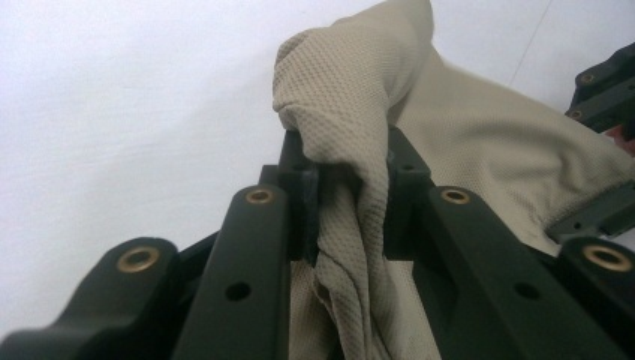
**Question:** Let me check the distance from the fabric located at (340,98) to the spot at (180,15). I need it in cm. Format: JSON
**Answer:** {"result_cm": 14.5}

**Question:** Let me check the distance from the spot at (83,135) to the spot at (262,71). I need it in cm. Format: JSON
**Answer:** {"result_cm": 9.2}

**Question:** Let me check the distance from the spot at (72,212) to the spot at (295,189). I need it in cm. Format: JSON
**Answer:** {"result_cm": 10.5}

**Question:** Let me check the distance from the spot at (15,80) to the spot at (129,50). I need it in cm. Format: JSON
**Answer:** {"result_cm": 4.9}

